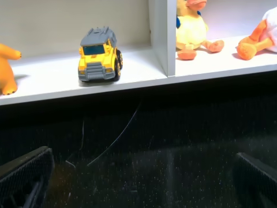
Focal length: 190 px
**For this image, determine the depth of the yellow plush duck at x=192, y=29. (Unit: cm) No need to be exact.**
34

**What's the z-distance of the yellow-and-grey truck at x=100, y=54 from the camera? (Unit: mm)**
291

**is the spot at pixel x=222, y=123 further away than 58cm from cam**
No

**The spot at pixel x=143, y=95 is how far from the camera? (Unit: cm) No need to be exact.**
43

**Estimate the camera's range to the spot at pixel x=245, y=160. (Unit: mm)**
90

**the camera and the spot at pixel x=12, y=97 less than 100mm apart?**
No

